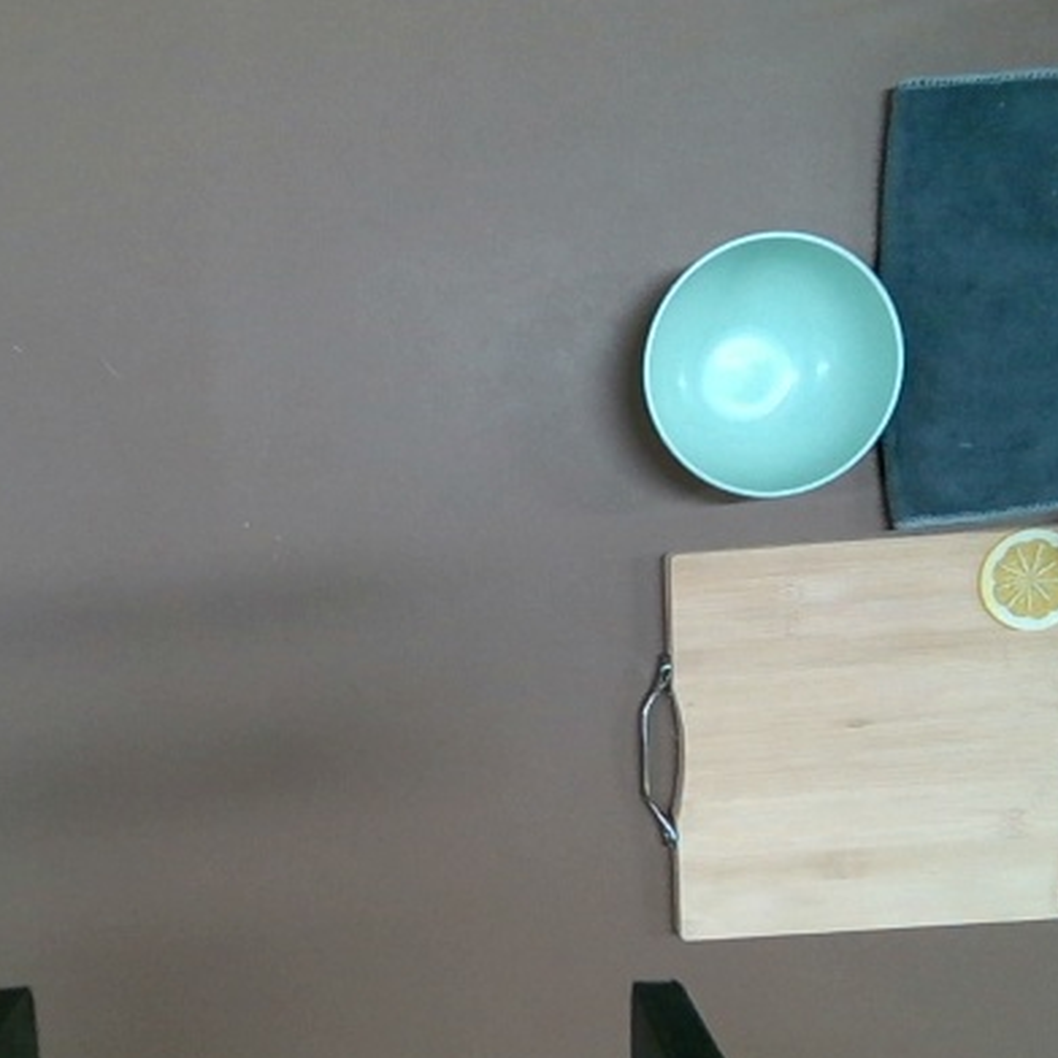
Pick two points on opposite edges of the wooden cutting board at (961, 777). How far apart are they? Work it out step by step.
Real size ~ 23.4 cm
Edge pixels: (948, 533), (970, 920)
Size in pixels = sqrt((970 - 948)**2 + (920 - 533)**2) = 388 px
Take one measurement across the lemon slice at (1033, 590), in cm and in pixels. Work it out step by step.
Real size ~ 5.7 cm
Edge pixels: (1033, 529), (1033, 629)
Size in pixels = 629 - 529 = 100 px
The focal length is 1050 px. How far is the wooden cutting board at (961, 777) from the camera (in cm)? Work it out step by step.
Depth = focal length * real size / size in pixels = 1050 * 23.4 / 388 = 63.3 cm
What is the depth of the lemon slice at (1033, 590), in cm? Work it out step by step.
Depth = focal length * real size / size in pixels = 1050 * 5.7 / 100 = 59.9 cm
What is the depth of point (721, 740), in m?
0.609
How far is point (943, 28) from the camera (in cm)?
55.1
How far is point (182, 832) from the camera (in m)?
0.636
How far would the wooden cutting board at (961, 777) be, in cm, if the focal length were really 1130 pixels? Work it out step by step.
Depth = focal length * real size / size in pixels = 1130 * 23.4 / 388 = 68.1 cm
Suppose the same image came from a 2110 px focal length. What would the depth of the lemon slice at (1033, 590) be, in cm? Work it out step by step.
Depth = focal length * real size / size in pixels = 2110 * 5.7 / 100 = 120.3 cm
